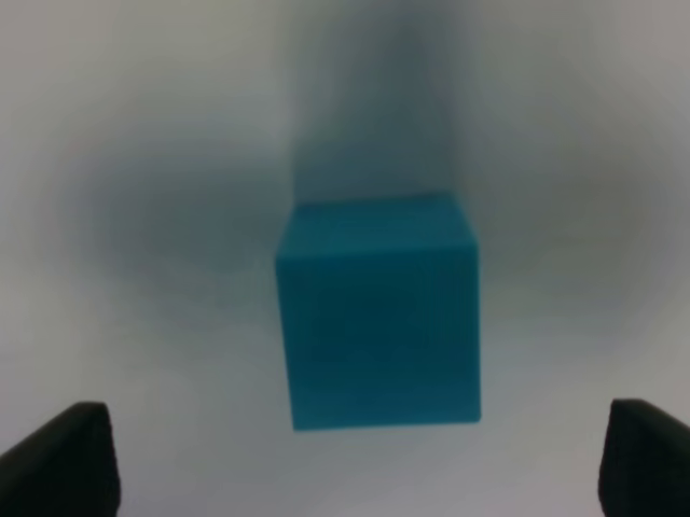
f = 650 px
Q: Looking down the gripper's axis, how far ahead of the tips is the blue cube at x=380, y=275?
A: 1.5 cm
